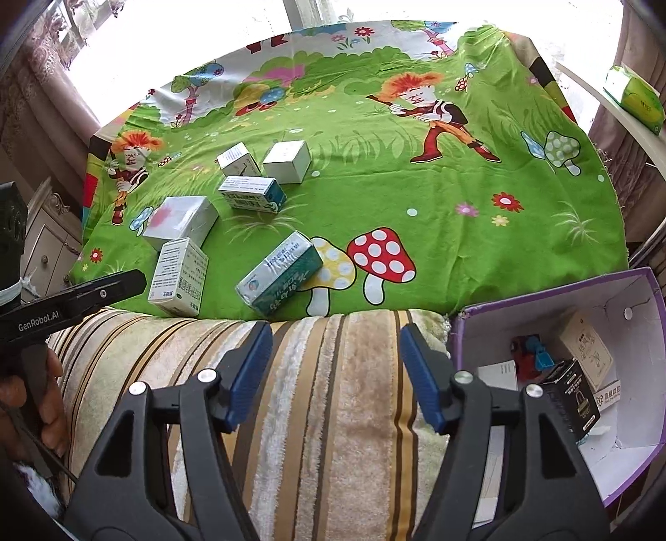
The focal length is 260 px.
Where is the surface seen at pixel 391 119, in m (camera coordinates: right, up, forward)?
(0.079, 0.205, 0.332)

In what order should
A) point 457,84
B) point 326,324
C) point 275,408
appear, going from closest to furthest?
point 275,408, point 326,324, point 457,84

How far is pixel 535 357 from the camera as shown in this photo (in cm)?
19.1

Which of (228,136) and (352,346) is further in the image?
(228,136)

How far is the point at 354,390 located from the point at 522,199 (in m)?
0.251

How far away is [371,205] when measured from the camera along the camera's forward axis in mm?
249

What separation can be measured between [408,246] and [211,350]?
6.89 inches

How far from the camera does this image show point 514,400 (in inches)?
2.40

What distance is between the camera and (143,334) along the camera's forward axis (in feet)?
0.517

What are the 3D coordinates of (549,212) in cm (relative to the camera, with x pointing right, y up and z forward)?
(22.4, 4.8, 19.8)

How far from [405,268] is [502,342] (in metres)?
0.155

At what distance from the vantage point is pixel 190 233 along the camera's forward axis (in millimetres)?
246

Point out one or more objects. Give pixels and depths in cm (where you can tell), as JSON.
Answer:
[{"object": "striped blanket", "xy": [333, 416], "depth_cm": 10.4}, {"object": "purple-edged storage box", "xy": [641, 333]}, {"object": "green tissue pack", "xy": [634, 97]}, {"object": "curved white shelf", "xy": [606, 101]}, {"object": "white cabinet", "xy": [45, 246]}]

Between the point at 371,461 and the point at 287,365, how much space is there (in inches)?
2.65

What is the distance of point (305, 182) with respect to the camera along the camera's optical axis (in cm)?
28.6

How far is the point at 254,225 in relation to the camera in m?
0.267

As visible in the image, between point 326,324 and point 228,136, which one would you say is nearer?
point 326,324

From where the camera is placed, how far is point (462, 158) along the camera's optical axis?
0.865ft
